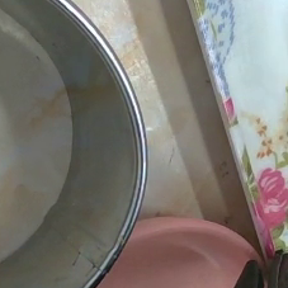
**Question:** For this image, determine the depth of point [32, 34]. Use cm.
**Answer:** 12.5 cm

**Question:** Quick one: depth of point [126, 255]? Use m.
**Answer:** 0.139 m

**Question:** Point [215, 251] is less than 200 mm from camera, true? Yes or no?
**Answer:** yes

